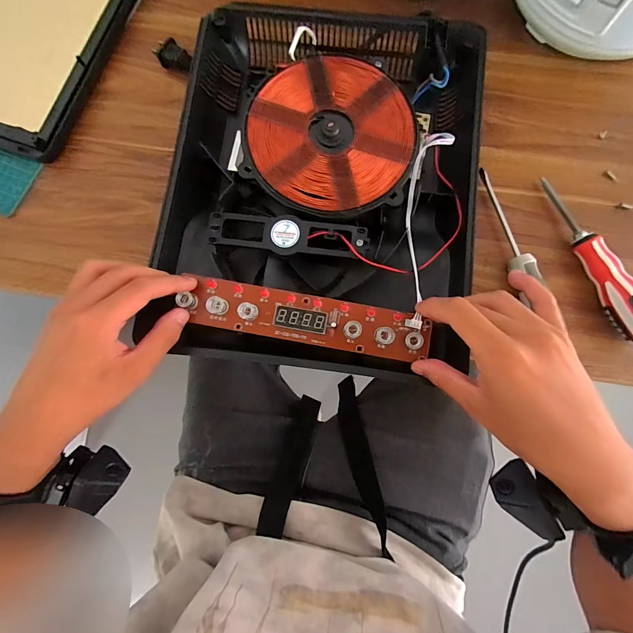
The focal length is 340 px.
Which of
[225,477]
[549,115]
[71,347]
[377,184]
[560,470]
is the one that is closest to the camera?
[560,470]

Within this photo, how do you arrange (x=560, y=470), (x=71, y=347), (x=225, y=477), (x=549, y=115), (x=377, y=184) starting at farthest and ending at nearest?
(x=225, y=477)
(x=549, y=115)
(x=377, y=184)
(x=71, y=347)
(x=560, y=470)

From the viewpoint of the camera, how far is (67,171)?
0.37 m

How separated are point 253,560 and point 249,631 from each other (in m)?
0.07

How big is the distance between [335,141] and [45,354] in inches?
10.82

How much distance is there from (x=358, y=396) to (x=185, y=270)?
324mm

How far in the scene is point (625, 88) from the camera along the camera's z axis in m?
0.35

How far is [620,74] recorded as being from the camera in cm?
35.2

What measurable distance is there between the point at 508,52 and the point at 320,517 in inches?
22.86

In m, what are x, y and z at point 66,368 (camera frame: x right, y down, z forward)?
(-0.156, 0.032, 0.220)

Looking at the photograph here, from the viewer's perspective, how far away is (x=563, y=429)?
0.606 ft

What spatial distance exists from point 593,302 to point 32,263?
0.56m

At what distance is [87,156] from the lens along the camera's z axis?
0.37m

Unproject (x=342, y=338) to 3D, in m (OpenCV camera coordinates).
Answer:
(0.022, 0.017, 0.275)

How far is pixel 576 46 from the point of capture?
1.091 feet

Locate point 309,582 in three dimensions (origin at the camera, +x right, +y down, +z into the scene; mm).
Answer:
(-5, 231, 300)

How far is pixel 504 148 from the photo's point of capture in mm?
349

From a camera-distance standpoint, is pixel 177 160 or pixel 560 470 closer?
pixel 560 470

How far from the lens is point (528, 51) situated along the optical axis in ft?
1.22

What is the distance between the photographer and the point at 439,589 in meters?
0.38

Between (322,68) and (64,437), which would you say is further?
(322,68)

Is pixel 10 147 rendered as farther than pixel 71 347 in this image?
Yes

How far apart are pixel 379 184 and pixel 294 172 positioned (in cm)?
7.6
